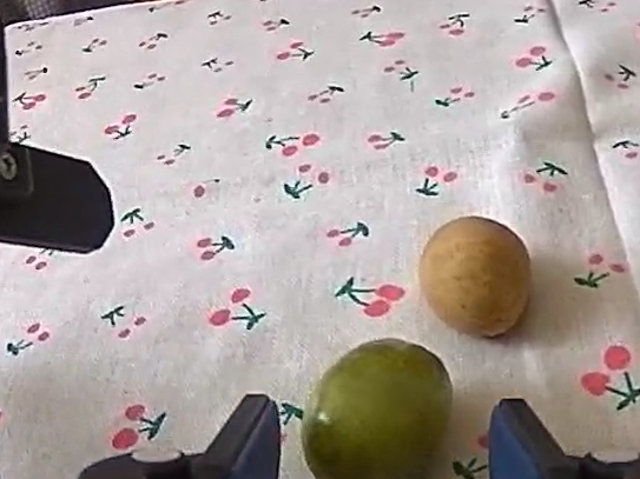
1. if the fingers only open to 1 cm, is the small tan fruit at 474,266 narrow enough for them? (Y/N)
N
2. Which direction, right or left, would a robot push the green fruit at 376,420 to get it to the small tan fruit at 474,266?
right
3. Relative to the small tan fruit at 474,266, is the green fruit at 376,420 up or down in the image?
down
